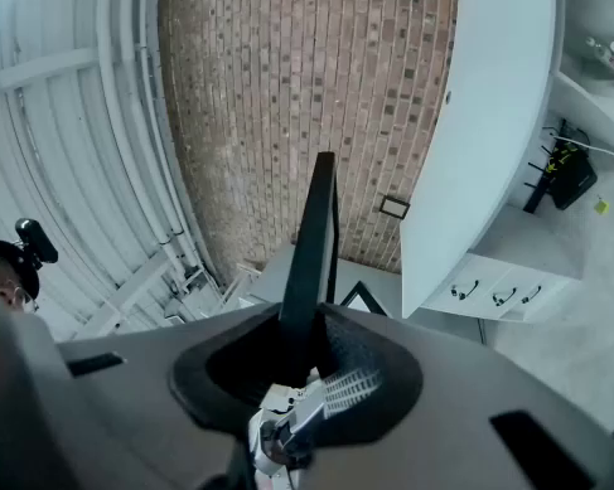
Question: How far off is the spot at (356, 111) from whoever took this picture?
Answer: approximately 0.754 m

Question: depth of the spot at (164, 198)
Answer: approximately 1.313 m

Question: So how far away from us is the spot at (386, 184) in this picture?
Answer: approximately 0.957 m

Question: Depth estimate for the spot at (421, 79), please.
Answer: approximately 0.562 m

Question: Given the spot at (145, 270) and the spot at (199, 169), return the one closer to the camera.
Answer: the spot at (199, 169)

Question: Estimate the camera's range to the spot at (143, 148).
Answer: approximately 1.008 m

